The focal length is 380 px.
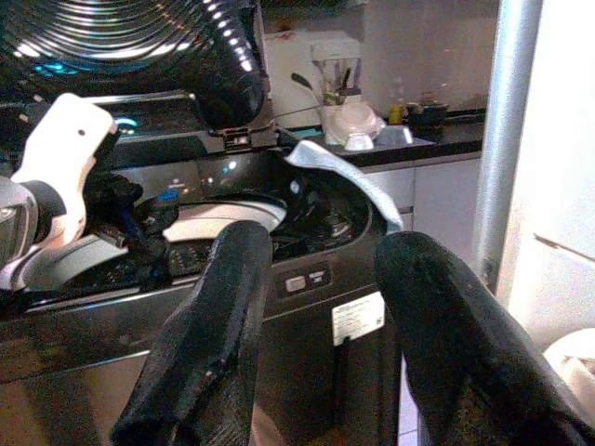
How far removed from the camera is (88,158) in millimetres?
260

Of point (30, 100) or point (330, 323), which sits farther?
point (30, 100)

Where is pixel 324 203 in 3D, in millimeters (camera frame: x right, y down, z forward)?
(33, -15, 441)

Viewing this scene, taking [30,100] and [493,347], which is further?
[30,100]

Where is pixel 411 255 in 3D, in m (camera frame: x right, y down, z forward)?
(0.027, 0.009, 0.087)

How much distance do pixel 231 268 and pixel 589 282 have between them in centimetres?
29.0

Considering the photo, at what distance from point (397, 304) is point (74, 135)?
25.5cm

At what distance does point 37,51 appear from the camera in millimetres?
515

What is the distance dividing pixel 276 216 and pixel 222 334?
21.84 inches

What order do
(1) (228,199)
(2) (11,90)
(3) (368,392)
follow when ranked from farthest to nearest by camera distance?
(1) (228,199) → (2) (11,90) → (3) (368,392)

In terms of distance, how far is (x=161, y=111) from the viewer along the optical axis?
59.0 cm

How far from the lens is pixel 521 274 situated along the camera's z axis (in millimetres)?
316

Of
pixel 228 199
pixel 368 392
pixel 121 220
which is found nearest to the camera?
pixel 121 220

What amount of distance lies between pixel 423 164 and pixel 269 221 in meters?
0.54

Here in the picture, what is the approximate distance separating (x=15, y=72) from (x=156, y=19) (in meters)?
0.21

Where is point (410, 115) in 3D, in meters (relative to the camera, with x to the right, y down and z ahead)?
(0.398, -0.353, 1.310)

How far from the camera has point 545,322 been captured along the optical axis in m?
0.30

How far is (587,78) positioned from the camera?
0.804 feet

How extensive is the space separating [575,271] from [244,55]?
1.666ft

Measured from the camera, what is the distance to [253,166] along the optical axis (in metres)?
0.65

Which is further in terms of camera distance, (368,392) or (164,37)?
(164,37)

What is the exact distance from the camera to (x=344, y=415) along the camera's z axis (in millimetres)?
422

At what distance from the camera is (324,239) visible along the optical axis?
0.38 m
